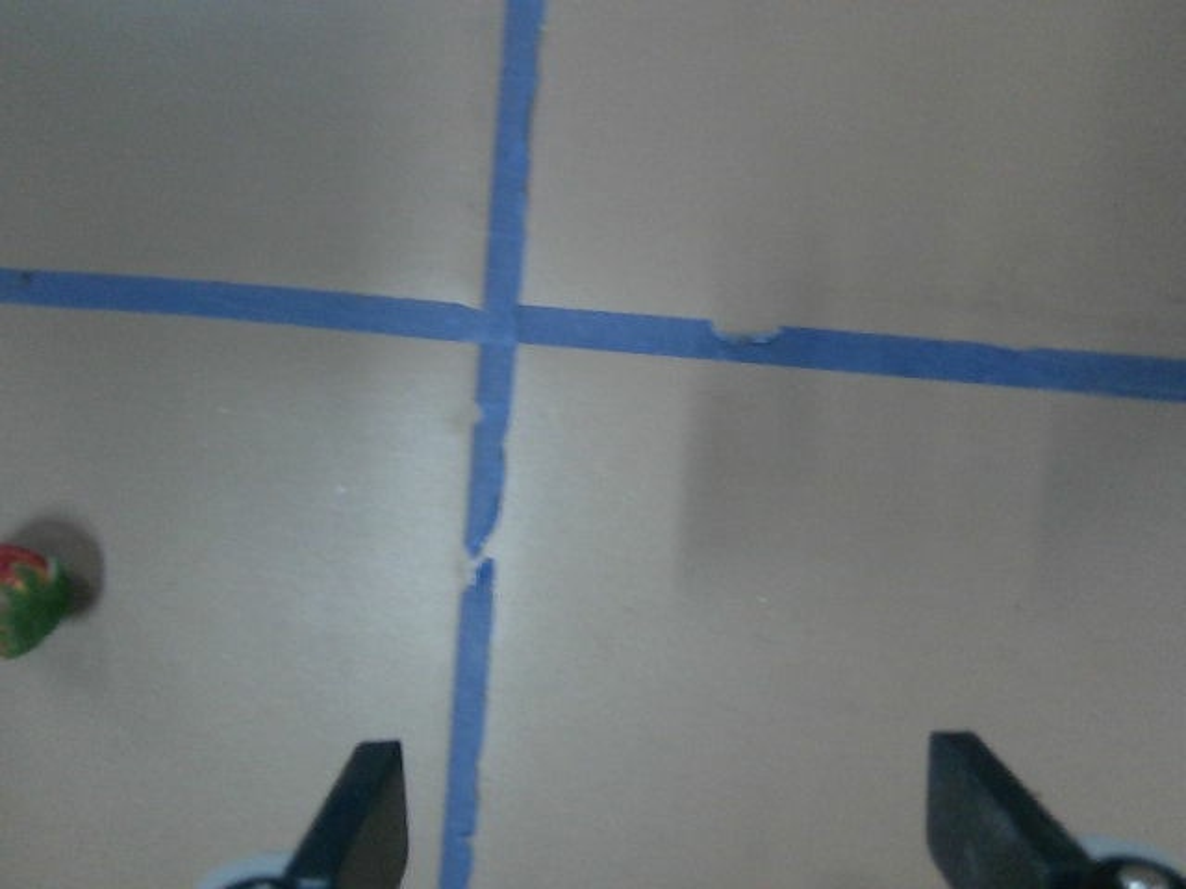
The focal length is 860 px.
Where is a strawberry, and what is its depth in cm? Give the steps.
Position in the image: (34, 588)
Edge pixels: (35, 552), (35, 645)
Size in pixels = 645 − 552 = 93 px
Physical size ≈ 2.7 cm
Distance from the camera = focal length × physical size ÷ size in pixels = 860 × 2.7 ÷ 93 = 25.0 cm
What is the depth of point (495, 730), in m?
0.241
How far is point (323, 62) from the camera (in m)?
0.218
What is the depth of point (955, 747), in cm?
13.7
